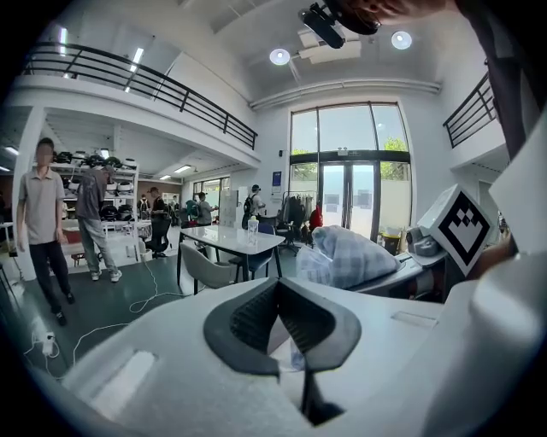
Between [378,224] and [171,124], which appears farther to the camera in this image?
[378,224]

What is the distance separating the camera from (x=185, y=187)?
18.118 ft

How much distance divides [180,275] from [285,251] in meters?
2.15

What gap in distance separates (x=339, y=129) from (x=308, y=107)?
51.73 inches

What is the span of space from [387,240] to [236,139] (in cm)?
480.4

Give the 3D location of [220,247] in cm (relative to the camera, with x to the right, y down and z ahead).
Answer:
(-40.7, 23.8, 92.4)

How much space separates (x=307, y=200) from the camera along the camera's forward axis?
3136 millimetres

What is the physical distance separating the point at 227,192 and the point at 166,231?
91.74 inches

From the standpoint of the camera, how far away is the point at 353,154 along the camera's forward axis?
9.770ft

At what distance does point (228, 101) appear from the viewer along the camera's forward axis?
2.89m

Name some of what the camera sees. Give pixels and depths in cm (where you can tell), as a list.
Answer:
- cloth (347, 255)
- standing person (43, 223)
- white table (230, 239): 115.2 cm

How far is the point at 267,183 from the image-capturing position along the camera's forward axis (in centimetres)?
395.1

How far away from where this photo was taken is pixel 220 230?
1.53m

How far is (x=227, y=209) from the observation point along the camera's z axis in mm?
4175

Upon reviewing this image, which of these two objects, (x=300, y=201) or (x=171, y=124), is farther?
(x=300, y=201)

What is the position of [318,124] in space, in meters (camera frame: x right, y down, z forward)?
(1.342, -2.826, 3.387)

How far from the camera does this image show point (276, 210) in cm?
383.0

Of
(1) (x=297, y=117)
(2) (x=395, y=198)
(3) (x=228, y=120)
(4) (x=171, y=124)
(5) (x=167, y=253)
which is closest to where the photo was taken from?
(4) (x=171, y=124)
